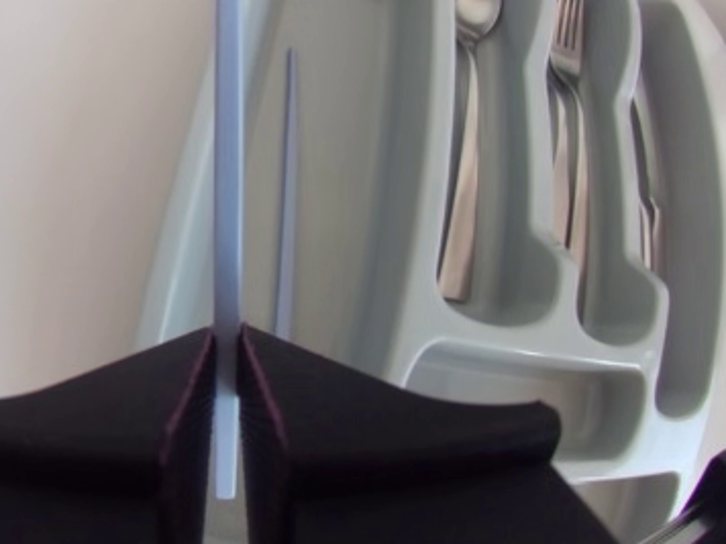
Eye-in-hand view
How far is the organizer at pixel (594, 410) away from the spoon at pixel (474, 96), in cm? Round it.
17 cm

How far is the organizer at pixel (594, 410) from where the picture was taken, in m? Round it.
0.20 m

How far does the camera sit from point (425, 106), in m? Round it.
0.17 m

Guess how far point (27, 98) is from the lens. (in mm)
173 mm

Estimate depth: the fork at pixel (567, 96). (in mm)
240 mm

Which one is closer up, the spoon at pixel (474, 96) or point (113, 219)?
point (113, 219)

